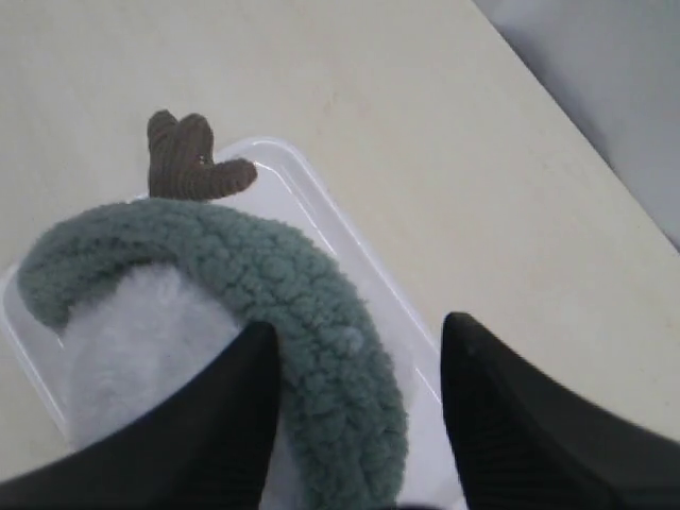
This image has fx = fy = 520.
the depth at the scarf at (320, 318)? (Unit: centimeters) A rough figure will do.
13 centimeters
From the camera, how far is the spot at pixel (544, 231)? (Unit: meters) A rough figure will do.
0.37 meters
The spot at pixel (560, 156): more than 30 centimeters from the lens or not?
Yep
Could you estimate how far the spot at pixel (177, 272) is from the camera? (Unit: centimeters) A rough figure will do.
15 centimeters
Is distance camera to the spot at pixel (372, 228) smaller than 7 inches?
Nope
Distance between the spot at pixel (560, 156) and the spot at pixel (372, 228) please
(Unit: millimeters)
158 millimeters
